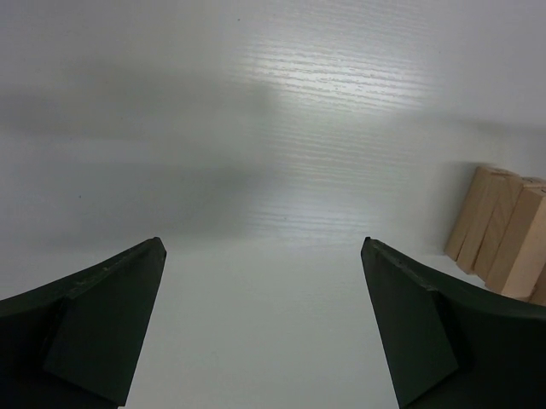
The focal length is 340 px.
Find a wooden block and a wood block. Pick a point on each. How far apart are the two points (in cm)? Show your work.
Wooden block: pixel (513, 187), depth ≈ 21.4 cm
Wood block: pixel (486, 206), depth ≈ 23.4 cm
Difference across the image ≈ 1.4 cm
Depth difference = 23.4 - 21.4 = 2.0 cm
Distance = √(difference across the image² + depth difference²) = √(1.4² + 2.0²) = 2.4 cm
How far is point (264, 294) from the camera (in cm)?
25.9
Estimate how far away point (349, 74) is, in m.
0.201
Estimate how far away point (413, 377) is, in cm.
9.6
